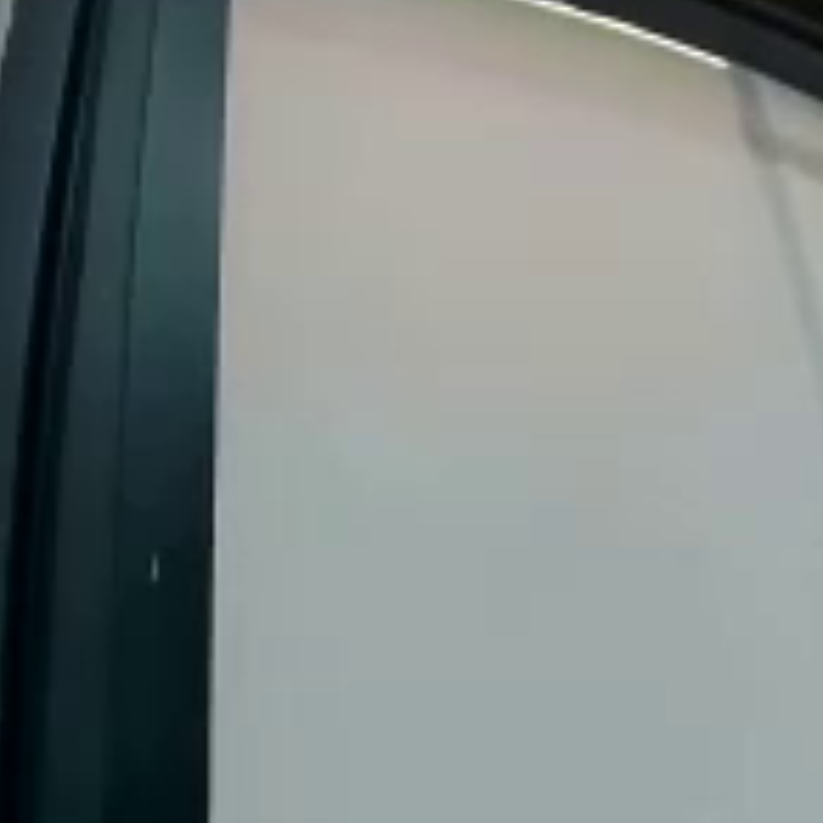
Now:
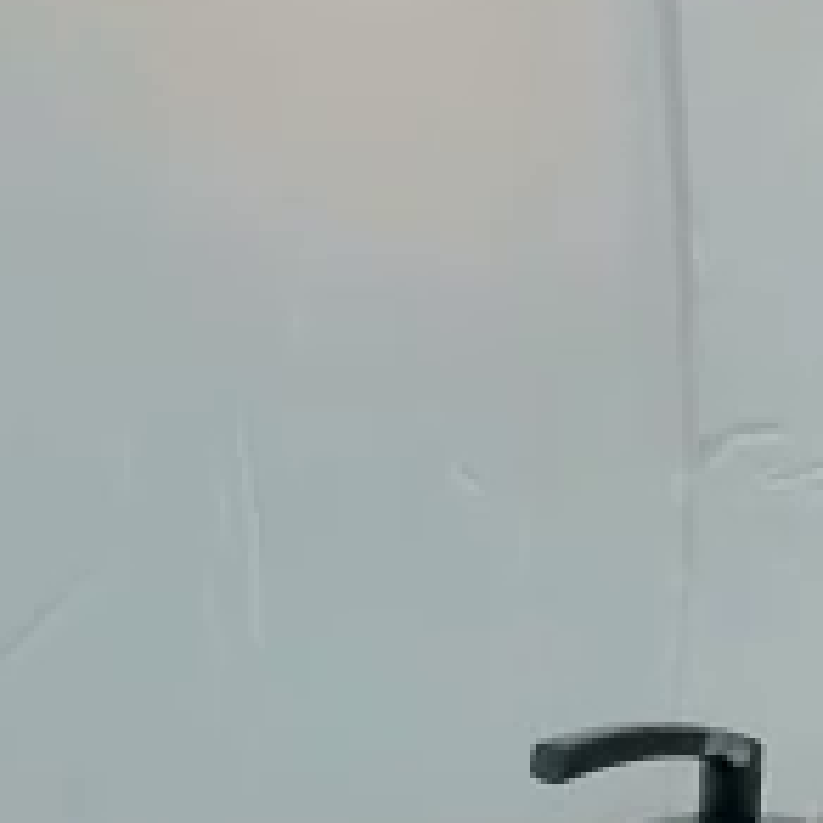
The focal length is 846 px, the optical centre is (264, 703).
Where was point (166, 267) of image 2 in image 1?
[489, 781]
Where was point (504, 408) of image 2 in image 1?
out of view
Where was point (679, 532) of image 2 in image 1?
out of view
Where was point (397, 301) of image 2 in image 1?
[649, 764]
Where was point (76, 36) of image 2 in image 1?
[409, 609]
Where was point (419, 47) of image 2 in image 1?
[646, 542]
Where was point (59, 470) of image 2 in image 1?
out of view
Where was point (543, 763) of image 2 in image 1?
out of view
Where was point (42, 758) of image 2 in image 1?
out of view
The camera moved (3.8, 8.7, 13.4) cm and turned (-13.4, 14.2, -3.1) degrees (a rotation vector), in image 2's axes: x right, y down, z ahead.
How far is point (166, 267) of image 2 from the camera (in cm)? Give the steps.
Match in image 1: (489, 781)
Lens distortion: too large to triangulate
Depth ~ 25.4 cm
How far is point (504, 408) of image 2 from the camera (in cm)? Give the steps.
Match in image 1: out of view, so can't triangulate
Depth ~ 31.6 cm
